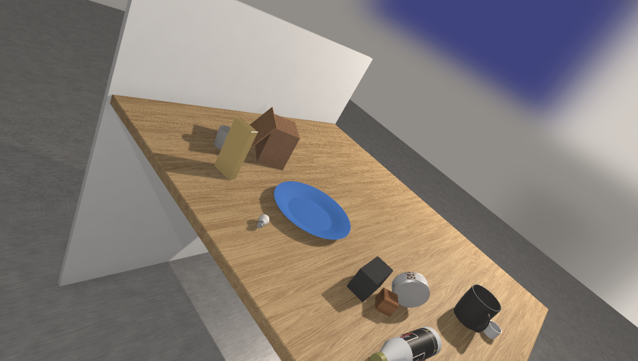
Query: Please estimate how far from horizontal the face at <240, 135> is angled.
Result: 90 deg
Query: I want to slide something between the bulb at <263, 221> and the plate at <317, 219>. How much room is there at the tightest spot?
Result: 5 cm
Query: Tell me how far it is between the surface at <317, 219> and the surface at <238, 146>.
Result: 28 cm
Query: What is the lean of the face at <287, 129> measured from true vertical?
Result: 89 deg
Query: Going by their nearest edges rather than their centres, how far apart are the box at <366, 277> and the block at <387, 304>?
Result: 1 cm
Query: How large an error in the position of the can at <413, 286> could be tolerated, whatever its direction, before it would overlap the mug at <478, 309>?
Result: 13 cm
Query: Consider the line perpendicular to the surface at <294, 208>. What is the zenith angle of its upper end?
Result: 0 deg
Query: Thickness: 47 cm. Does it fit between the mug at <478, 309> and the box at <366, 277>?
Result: nope
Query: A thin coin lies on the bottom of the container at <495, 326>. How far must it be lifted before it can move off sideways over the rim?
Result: 2 cm
